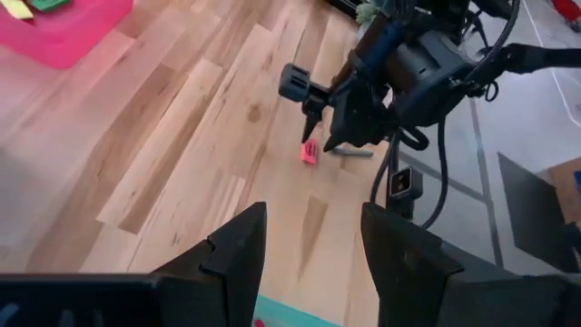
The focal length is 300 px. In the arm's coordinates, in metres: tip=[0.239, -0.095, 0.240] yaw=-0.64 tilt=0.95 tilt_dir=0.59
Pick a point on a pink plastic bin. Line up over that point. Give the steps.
Pink plastic bin: pixel (55, 37)
Spot straight below the gripper: (200, 293)
Error right in the picture ≈ -0.200 m
Error up in the picture ≈ 0.237 m
Picture right, in the arm's axes = (cos(yaw), sin(yaw)) = (cos(-0.64), sin(-0.64)) = (0.802, -0.597)
Picture up, in the arm's axes = (-sin(yaw), cos(yaw)) = (0.597, 0.802)
Move = error right × picture right + error up × picture up = -0.200 × (0.802, -0.597) + 0.237 × (0.597, 0.802) = (-0.019, 0.309) m
Target = tip + move = (0.239, -0.095) + (-0.019, 0.309) = (0.220, 0.214) m
Length of the move = √((-0.019)² + 0.309²) = 0.310 m
Lined up before moving (within 0.02 m)? 0.310 ≥ 0.02, so no
